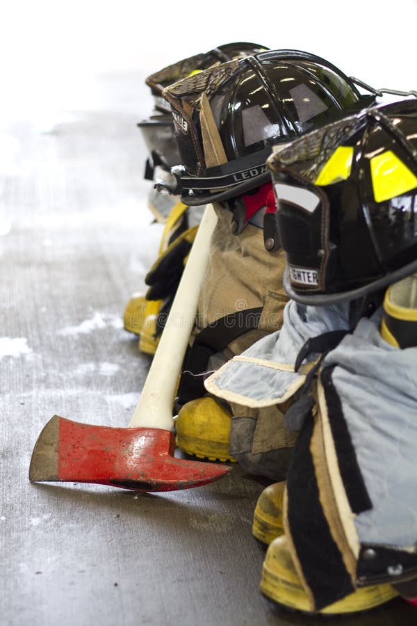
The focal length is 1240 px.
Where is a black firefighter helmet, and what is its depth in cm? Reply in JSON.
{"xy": [250, 117], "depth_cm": 190.3}
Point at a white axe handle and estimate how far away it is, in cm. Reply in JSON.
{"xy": [174, 336], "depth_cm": 202.2}
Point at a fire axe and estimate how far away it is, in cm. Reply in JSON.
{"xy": [150, 413], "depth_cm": 194.0}
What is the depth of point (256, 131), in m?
1.90
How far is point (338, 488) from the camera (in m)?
1.55
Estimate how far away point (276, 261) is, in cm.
190.1
